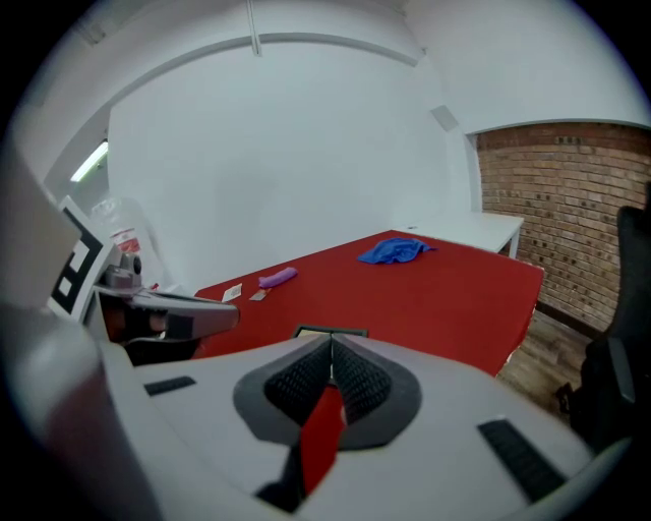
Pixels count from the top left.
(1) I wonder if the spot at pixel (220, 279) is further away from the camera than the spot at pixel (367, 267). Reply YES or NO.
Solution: YES.
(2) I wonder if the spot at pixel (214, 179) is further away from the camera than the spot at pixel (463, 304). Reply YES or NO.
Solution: YES.
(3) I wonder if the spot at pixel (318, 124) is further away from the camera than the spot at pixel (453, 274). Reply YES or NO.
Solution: YES.
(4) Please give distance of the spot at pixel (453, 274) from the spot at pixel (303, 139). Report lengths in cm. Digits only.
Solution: 87.4
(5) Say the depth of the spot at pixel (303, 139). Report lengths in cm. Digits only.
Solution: 67.3
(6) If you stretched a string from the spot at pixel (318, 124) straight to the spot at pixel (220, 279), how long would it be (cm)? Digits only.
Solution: 98.4
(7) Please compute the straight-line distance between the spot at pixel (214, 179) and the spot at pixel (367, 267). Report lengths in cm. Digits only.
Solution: 80.8
